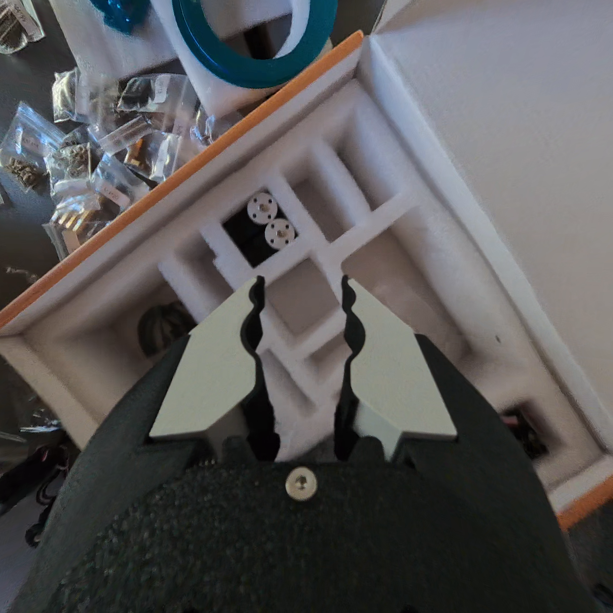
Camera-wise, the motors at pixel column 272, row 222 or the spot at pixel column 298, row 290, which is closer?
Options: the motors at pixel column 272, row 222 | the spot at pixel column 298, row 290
the motors at pixel column 272, row 222
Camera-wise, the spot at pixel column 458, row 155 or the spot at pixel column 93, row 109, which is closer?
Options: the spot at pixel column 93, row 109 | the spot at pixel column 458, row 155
the spot at pixel column 458, row 155
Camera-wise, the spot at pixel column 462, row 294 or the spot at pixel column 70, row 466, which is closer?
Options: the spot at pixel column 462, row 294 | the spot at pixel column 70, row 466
the spot at pixel column 462, row 294
